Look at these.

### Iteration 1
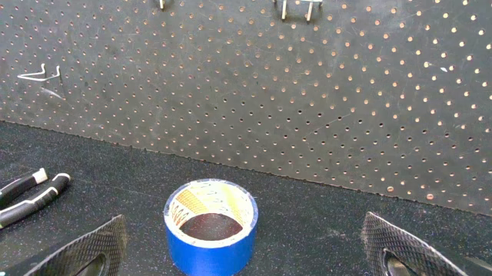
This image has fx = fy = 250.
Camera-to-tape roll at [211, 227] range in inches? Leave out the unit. 11.2

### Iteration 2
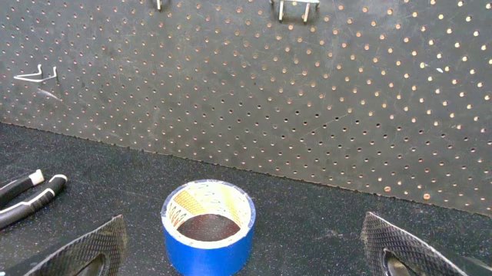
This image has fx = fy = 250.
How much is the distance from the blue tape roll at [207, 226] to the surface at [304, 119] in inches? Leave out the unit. 7.1
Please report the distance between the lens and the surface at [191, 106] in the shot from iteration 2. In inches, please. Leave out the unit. 14.4

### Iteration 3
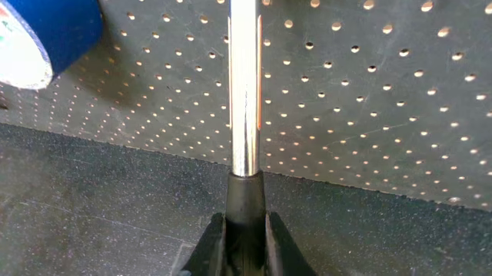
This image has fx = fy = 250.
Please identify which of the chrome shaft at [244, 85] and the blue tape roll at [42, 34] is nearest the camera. chrome shaft
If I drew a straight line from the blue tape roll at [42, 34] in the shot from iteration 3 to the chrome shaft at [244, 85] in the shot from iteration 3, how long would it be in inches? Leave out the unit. 5.5
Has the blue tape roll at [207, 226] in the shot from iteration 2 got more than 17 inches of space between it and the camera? no
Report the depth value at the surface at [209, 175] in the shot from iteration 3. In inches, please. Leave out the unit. 11.9
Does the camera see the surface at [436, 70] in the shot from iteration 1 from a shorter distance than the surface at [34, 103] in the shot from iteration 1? yes
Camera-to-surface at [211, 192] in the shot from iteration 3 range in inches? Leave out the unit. 11.4
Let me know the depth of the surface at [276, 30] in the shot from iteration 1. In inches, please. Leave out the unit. 11.8
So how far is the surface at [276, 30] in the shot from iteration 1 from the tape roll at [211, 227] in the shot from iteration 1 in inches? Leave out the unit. 9.5
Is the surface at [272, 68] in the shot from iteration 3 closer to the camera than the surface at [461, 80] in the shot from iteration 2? yes
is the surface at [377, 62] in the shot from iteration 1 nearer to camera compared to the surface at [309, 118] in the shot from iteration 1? yes
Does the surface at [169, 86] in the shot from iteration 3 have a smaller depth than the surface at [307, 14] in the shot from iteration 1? yes
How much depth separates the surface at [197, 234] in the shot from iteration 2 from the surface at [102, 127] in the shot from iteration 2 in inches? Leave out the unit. 5.5
